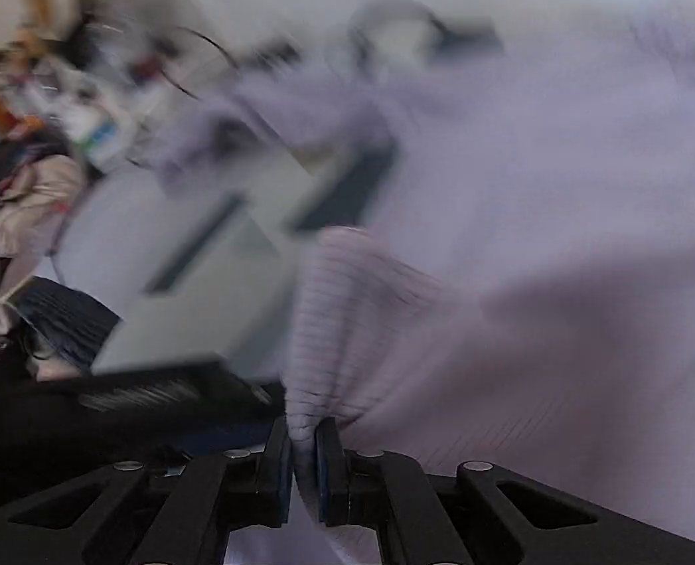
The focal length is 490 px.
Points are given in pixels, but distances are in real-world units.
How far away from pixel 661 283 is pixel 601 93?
0.643 ft

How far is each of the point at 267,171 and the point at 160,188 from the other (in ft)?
0.414

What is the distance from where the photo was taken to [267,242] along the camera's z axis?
1.506 ft

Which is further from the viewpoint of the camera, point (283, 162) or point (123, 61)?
point (123, 61)

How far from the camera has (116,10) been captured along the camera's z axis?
0.699 meters

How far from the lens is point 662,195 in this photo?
27.8cm

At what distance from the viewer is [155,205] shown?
1.782 ft

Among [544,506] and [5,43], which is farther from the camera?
[5,43]

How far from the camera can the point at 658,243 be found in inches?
10.07

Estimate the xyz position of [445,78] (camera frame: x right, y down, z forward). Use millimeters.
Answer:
(106, -214, 487)

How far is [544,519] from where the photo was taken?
73mm

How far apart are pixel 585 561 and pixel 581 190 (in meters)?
0.305

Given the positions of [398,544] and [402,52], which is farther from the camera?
[402,52]

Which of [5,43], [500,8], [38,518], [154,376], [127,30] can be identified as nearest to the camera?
[38,518]

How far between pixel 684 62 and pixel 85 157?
3.098 ft

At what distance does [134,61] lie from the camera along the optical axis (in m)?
0.733

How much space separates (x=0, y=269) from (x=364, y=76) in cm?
79.9

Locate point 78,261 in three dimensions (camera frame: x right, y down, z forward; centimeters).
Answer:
(-32.7, -3.0, 55.0)

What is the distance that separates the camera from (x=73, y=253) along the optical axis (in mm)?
574

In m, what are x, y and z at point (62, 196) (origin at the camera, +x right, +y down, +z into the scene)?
(-0.526, -0.169, 0.815)

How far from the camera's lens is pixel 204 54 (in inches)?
30.70

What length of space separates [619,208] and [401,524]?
292 millimetres

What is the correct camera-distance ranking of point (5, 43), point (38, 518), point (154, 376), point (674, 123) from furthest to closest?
point (5, 43) → point (674, 123) → point (154, 376) → point (38, 518)
